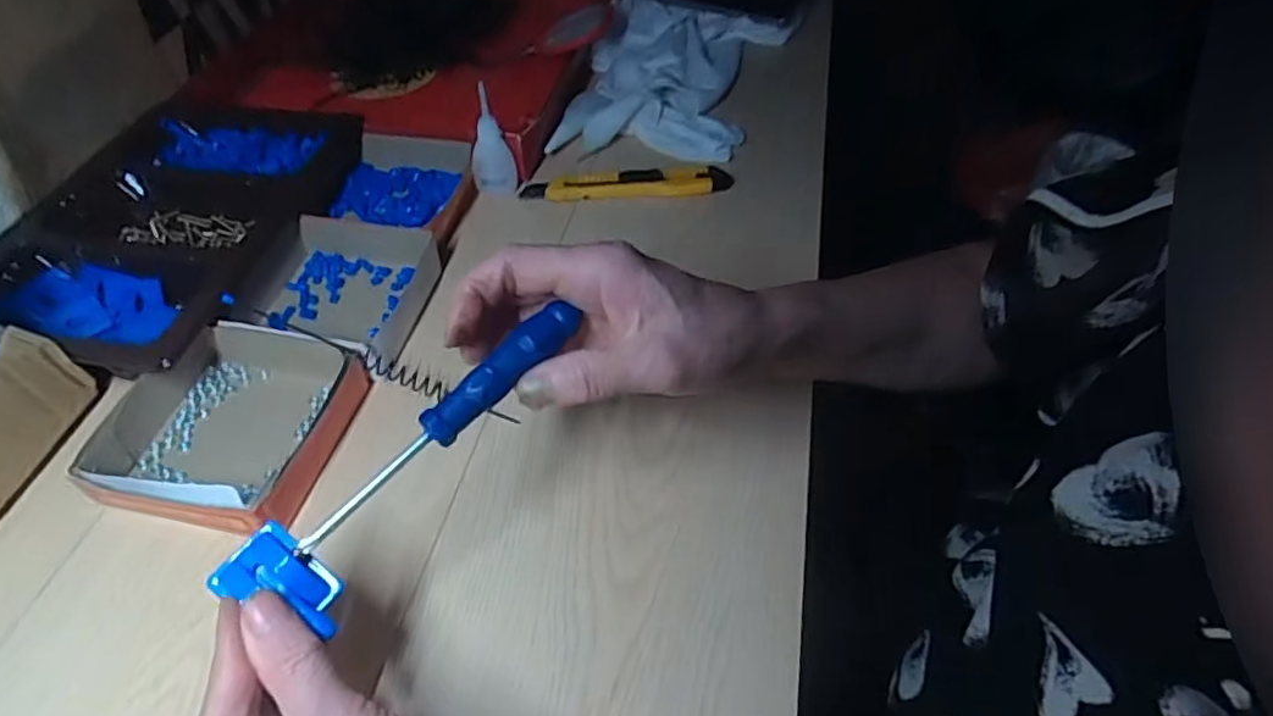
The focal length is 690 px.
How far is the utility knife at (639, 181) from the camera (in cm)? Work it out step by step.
Edge pixels: (522, 188), (733, 180)
Real size across the line of sight: about 17.7 cm
Size in the image = sqrt((733 - 522)^2 + (188 - 180)^2) = 211 px
Depth = focal length * real size / size in the image = 690 * 17.7 / 211 = 57.9 cm
